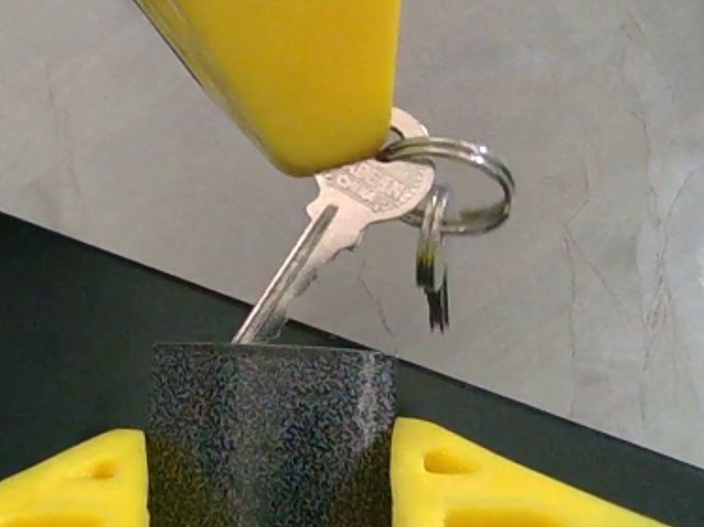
To point right at the key at x=336, y=234, I need to shift 9 mm to the right and 24 mm up.
Along where the gripper points, the separation between its tips and the key at x=336, y=234 is 19 mm.
The distance from the fingertips to the small hard padlock at x=270, y=494 is 8 mm.
